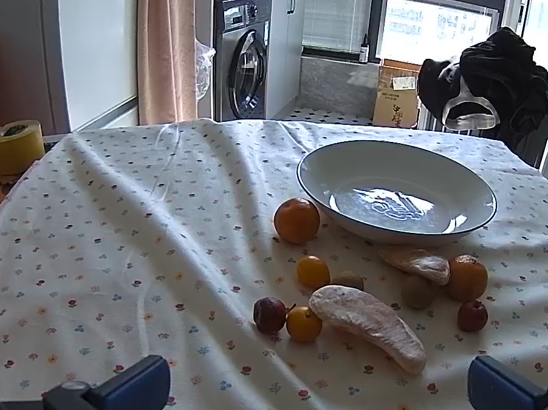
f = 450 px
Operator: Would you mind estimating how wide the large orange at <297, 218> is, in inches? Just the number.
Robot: 1.6
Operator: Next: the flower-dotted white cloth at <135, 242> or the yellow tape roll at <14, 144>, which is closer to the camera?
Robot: flower-dotted white cloth
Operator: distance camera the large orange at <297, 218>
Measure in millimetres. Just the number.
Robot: 394
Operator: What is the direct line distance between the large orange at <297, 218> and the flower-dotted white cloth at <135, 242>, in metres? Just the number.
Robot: 0.150
